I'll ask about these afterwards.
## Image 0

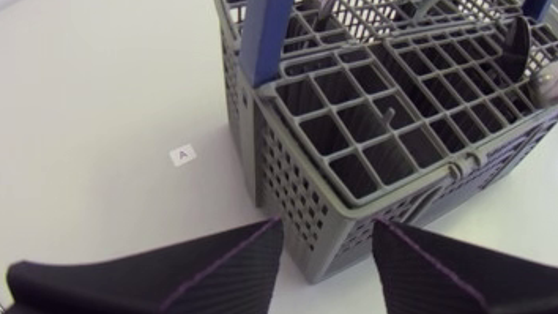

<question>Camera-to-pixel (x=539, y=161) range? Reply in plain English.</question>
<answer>0.279 m.</answer>
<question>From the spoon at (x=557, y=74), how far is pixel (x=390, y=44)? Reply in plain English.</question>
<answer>About 0.094 m apart.</answer>
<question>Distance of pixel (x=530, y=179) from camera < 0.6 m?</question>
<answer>yes</answer>
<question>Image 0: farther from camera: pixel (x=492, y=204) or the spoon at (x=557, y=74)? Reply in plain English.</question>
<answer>Looks like pixel (x=492, y=204).</answer>
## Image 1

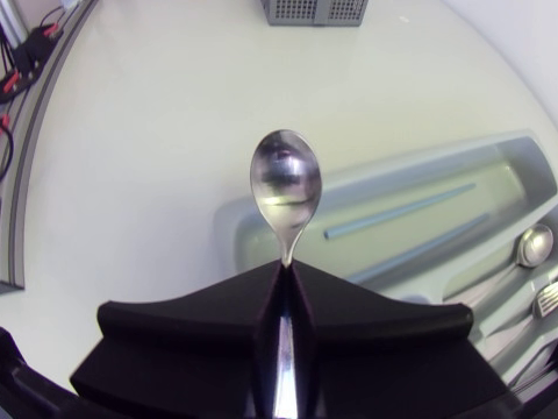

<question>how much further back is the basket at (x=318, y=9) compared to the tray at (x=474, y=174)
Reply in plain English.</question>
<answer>Estimated 0.052 m.</answer>
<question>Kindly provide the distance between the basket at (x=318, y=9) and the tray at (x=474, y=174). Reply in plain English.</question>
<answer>About 0.288 m apart.</answer>
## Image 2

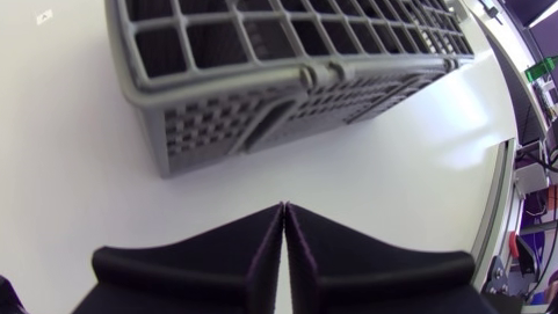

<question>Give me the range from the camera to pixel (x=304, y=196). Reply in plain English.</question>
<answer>Maybe 0.199 m.</answer>
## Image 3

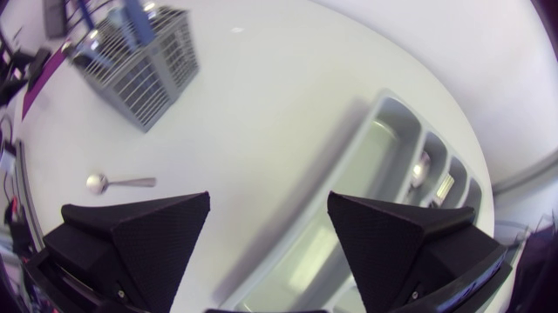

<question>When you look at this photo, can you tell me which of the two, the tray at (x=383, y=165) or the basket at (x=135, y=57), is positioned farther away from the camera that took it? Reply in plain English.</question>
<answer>The tray is further.</answer>
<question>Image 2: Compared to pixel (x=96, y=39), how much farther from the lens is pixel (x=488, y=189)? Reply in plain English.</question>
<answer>0.159 m behind.</answer>
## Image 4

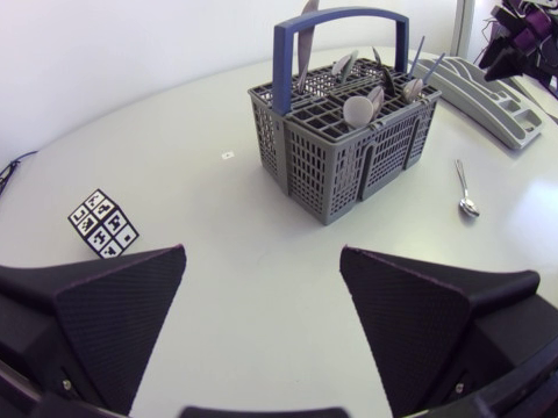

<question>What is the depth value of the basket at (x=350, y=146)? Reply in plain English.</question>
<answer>The camera is 0.232 m from the basket at (x=350, y=146).</answer>
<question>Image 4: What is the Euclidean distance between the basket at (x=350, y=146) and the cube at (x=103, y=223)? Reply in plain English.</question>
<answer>Around 0.276 m, point to point.</answer>
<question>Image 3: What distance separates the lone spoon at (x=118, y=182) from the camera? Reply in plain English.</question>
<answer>Around 0.224 m.</answer>
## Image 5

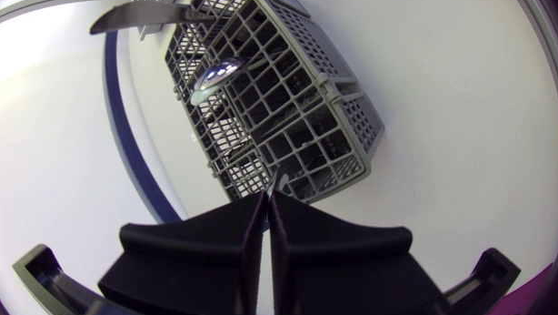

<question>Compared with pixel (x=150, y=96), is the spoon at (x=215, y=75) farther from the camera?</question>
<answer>no</answer>
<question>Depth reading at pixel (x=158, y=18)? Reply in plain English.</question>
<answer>It's roughly 0.091 m from the lens.</answer>
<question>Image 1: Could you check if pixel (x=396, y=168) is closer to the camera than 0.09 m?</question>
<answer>no</answer>
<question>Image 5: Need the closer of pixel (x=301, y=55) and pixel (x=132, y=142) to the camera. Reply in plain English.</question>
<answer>Pixel (x=132, y=142) is nearer the lens.</answer>
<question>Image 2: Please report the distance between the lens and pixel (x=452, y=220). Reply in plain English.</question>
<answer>Maybe 0.265 m.</answer>
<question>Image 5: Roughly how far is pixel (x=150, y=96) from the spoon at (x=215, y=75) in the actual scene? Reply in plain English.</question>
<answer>It comes to 0.559 m.</answer>
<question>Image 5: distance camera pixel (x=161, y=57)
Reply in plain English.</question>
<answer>The depth is 0.436 m.</answer>
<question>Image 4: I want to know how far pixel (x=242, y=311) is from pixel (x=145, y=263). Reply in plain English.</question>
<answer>approx 0.191 m</answer>
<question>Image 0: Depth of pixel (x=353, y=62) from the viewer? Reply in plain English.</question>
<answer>Looks like 0.157 m.</answer>
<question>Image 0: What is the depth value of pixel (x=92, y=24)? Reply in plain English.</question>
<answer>It's roughly 0.346 m from the lens.</answer>
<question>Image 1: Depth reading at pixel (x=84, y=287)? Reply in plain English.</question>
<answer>The camera is 0.177 m from pixel (x=84, y=287).</answer>
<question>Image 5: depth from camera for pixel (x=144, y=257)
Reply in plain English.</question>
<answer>0.037 m.</answer>
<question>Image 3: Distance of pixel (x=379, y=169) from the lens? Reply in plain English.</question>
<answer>Estimated at 0.253 m.</answer>
